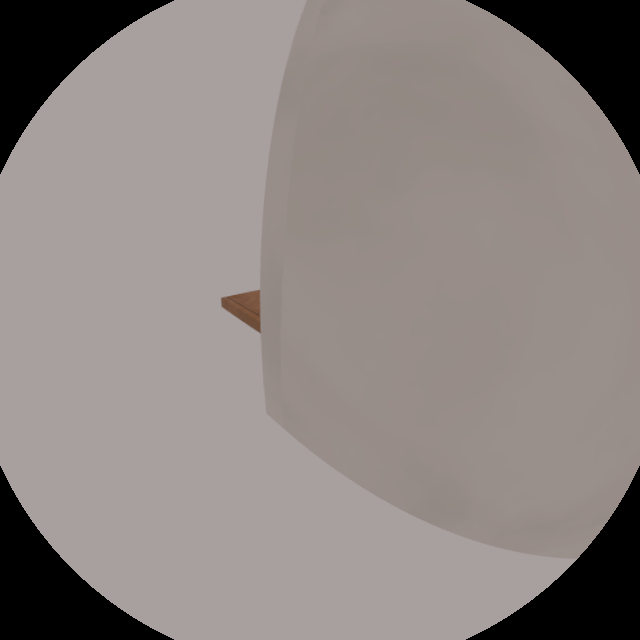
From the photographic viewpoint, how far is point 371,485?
0.247 meters

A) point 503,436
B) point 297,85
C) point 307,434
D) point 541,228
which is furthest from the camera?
point 307,434

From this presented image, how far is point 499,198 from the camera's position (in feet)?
0.298

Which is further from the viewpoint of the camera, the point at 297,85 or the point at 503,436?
the point at 297,85

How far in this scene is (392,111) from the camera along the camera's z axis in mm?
112

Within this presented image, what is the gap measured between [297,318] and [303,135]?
22.4cm

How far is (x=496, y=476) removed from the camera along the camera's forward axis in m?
0.121

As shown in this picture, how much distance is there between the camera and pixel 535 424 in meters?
0.096

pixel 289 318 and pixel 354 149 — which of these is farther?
pixel 289 318

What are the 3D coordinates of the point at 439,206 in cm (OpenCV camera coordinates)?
(8.8, -8.4, 12.3)

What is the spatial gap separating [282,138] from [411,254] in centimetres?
22.0

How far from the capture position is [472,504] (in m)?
0.139

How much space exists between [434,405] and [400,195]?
0.183 m

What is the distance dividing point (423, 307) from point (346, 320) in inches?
3.10

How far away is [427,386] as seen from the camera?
16.5cm

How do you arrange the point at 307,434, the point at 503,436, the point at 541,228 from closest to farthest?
the point at 541,228
the point at 503,436
the point at 307,434

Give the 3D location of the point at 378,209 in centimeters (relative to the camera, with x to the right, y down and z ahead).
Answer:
(4.9, -9.2, 15.6)

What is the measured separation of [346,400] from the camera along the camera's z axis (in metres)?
0.236

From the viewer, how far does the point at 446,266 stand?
0.134 m

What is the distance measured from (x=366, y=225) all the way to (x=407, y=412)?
180mm

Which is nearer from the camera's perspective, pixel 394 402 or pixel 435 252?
pixel 435 252

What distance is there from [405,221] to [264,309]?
224 millimetres

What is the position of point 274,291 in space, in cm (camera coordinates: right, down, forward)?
(-6.0, -3.8, 27.4)
